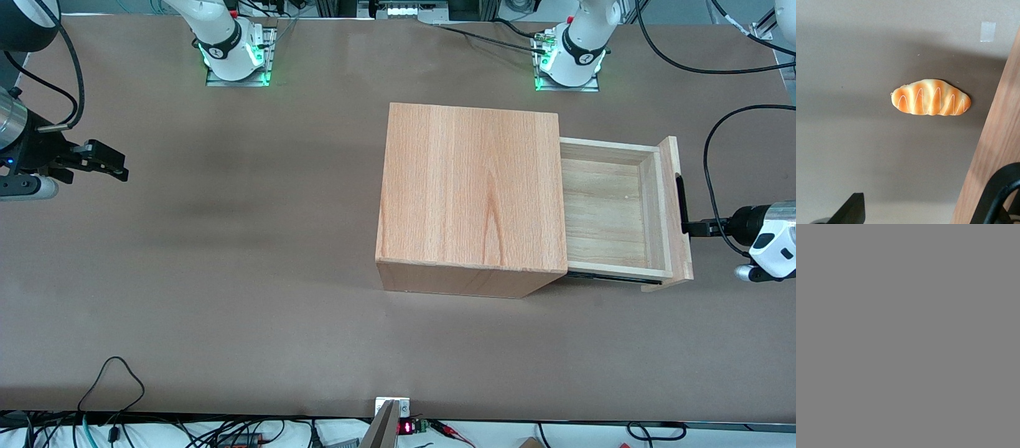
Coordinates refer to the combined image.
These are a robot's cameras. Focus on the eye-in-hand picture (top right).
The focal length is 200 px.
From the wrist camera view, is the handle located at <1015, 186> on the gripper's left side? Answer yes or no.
No.

